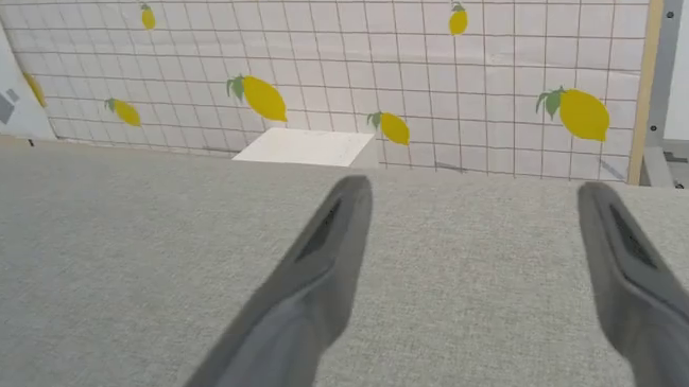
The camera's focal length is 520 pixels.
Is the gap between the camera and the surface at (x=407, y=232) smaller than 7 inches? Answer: no
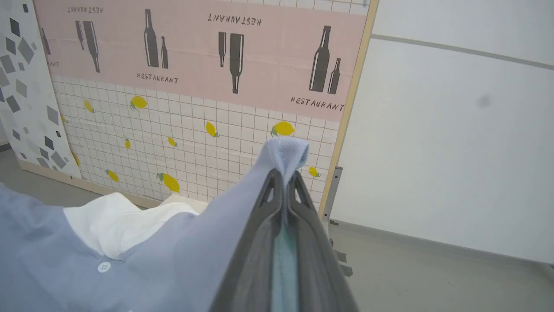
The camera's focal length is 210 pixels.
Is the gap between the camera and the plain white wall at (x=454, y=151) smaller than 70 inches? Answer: yes
